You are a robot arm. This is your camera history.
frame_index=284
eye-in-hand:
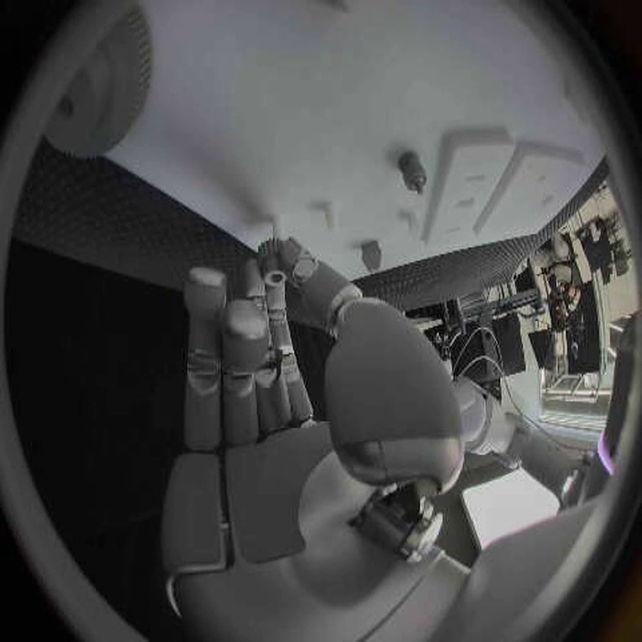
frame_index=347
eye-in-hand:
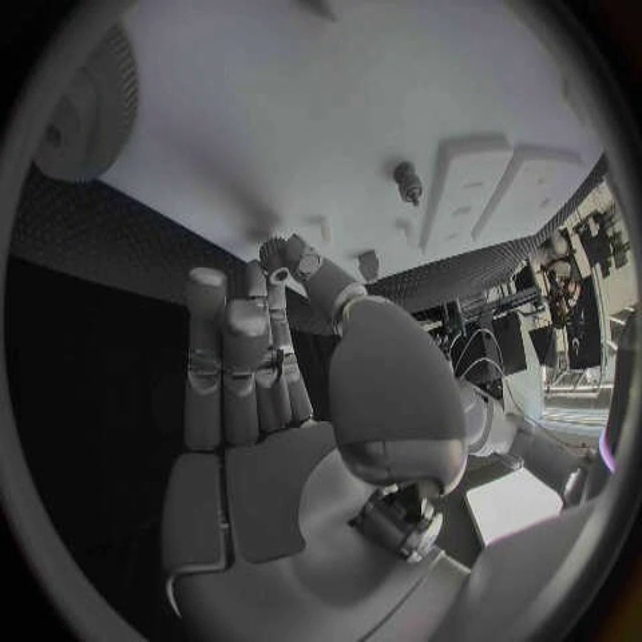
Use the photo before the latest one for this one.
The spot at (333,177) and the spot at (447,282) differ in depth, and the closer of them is the spot at (333,177).
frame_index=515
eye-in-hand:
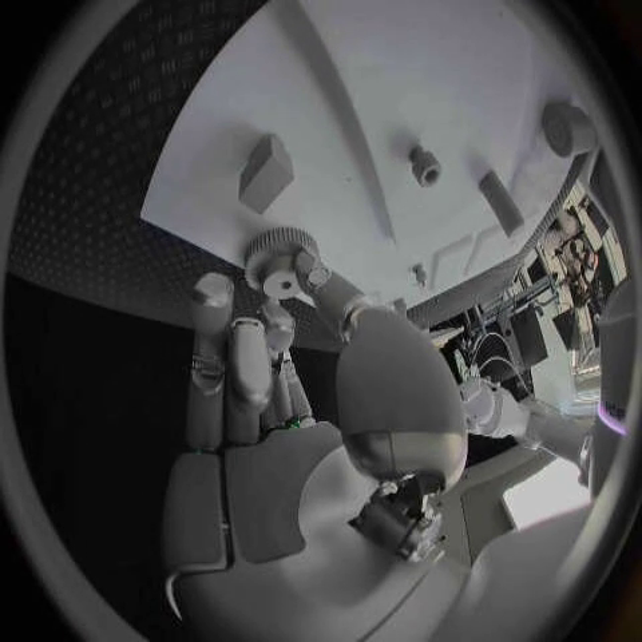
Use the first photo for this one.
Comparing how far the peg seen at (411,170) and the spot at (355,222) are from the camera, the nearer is the peg seen at (411,170).
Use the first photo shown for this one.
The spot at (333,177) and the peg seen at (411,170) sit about 1.8 in from each other.
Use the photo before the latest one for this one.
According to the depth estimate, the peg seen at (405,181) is 3.3 in from the camera.
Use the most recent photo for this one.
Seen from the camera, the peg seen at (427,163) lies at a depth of 2.4 in.
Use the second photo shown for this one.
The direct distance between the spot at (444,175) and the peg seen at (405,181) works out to 1.1 in.
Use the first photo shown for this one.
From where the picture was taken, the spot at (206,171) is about 3.0 in away.
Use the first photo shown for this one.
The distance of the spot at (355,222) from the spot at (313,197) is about 1.8 in.
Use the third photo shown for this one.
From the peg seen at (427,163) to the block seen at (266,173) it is 2.8 in.
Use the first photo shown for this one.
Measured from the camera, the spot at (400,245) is 7.2 in away.
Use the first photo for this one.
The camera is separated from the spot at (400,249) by 7.5 in.
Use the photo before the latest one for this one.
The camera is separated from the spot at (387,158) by 3.1 in.
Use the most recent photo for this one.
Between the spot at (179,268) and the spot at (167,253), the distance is 0.6 in.
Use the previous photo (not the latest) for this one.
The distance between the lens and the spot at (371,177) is 3.6 in.
